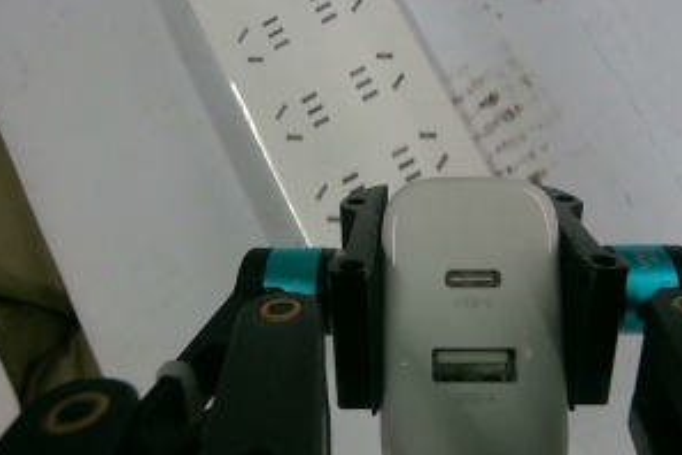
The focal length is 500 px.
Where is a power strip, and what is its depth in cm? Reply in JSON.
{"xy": [341, 97], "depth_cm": 22.7}
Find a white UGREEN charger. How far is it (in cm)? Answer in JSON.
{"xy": [474, 410], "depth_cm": 8.0}
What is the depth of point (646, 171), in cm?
24.0
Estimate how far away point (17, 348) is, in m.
0.368
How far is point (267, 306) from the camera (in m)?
0.072
